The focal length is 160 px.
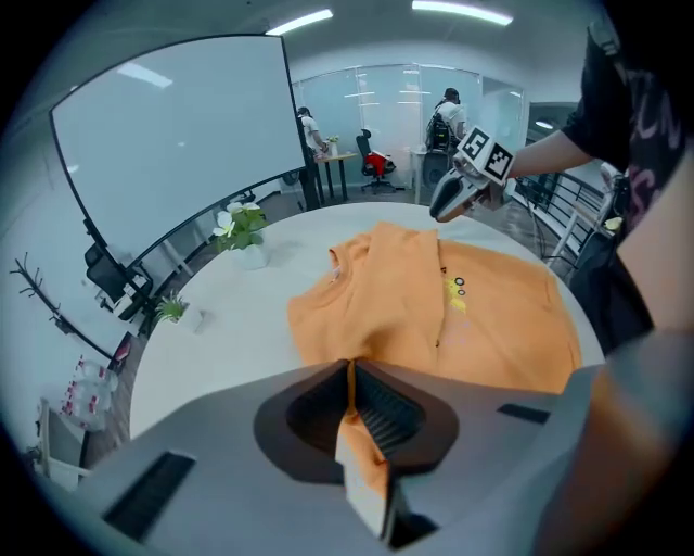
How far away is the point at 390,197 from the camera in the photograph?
2542 millimetres

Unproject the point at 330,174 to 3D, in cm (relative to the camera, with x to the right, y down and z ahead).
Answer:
(-29.5, -186.4, 255.2)

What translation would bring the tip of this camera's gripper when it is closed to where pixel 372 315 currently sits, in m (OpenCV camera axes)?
(0.024, -0.009, 0.093)

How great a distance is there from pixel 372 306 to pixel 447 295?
0.413 feet

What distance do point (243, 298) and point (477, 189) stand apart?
49.1 cm

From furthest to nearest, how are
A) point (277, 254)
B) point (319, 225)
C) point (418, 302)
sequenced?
point (319, 225), point (277, 254), point (418, 302)

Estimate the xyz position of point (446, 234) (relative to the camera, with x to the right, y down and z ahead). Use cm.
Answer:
(24.7, -11.7, 36.2)

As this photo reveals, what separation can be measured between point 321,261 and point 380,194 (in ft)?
9.275

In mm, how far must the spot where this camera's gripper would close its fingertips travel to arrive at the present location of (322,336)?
104

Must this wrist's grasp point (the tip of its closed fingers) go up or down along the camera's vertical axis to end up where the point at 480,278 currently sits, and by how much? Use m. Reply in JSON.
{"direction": "up", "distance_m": 0.057}

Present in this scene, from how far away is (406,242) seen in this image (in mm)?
296

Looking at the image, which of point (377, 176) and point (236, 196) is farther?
point (377, 176)

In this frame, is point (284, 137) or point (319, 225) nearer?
point (319, 225)

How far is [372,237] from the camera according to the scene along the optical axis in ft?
1.062

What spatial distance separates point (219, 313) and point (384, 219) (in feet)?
1.538

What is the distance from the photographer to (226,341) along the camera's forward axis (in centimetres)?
23.2

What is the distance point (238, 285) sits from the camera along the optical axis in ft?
1.076

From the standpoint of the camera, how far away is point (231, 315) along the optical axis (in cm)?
27.1

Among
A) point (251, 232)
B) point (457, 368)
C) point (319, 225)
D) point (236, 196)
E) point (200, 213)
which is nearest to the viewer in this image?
point (457, 368)

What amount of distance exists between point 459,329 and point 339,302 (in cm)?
17.5

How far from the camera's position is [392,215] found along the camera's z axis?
1.512 ft

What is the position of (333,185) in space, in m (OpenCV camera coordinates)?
(-0.266, -1.870, 2.917)

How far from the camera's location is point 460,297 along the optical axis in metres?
0.228

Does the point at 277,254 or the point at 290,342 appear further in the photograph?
the point at 277,254

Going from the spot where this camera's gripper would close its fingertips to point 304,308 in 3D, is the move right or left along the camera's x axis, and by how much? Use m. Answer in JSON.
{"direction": "left", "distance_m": 0.071}

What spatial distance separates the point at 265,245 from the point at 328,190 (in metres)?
3.045

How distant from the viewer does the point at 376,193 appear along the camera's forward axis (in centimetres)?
271.0
